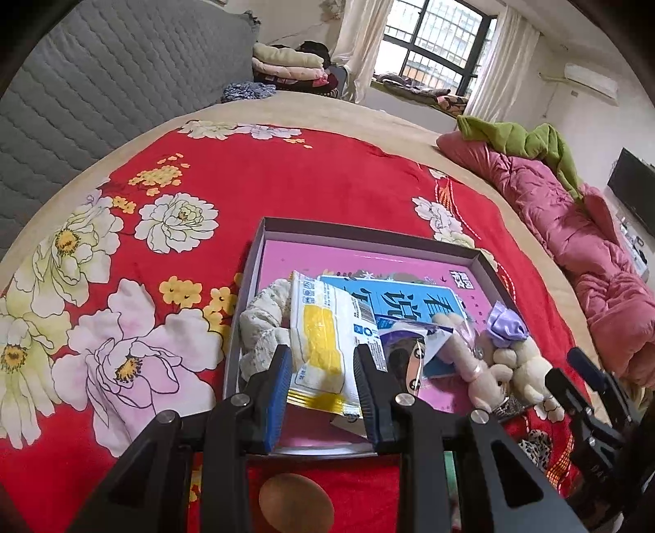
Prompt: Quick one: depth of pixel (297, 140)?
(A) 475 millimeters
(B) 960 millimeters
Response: A

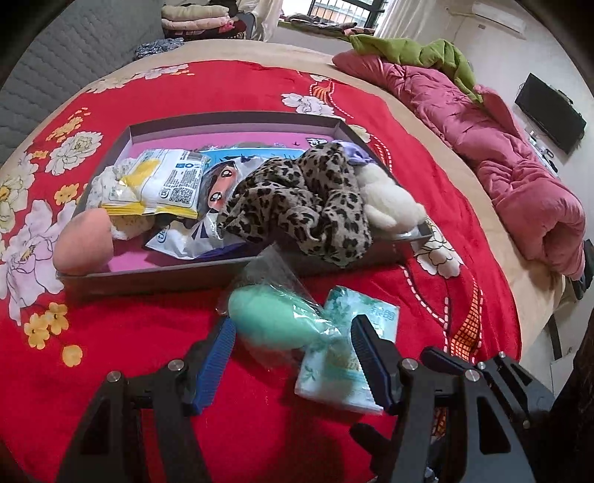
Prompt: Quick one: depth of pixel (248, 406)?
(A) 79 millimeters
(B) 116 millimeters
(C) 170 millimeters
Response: B

